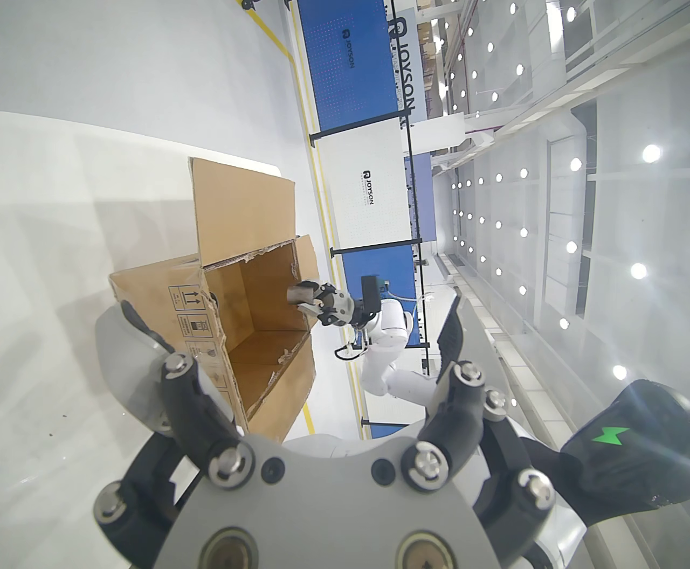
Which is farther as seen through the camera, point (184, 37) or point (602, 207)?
point (602, 207)

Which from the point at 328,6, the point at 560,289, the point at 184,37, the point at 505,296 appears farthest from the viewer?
the point at 505,296

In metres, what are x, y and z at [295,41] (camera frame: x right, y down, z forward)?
(-0.385, -2.753, 2.723)

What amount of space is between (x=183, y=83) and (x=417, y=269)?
9.203 feet

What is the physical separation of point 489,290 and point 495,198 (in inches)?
92.28

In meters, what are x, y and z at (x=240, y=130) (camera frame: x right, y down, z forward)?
(-0.611, -1.090, 1.731)

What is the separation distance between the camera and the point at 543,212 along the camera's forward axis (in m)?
4.837

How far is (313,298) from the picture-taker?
522 mm

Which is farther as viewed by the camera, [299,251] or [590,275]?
[590,275]

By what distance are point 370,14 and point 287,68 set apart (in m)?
1.014

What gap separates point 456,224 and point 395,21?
5.674 metres

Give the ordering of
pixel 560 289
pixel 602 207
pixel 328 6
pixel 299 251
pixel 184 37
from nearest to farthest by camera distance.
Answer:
1. pixel 299 251
2. pixel 184 37
3. pixel 328 6
4. pixel 602 207
5. pixel 560 289

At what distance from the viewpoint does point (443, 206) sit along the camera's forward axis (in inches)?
283.24

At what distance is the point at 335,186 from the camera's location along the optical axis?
3.115 meters

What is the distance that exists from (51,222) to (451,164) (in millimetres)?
7977

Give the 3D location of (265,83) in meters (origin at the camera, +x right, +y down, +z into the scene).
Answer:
(-0.540, -1.731, 2.095)

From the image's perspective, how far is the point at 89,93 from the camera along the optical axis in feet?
2.744

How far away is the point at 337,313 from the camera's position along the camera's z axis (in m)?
0.522

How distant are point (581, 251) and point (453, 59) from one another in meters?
5.315

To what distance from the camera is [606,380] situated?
3.752 meters

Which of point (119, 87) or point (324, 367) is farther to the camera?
point (324, 367)

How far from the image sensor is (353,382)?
3.900 metres

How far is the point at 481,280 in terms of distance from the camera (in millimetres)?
6882
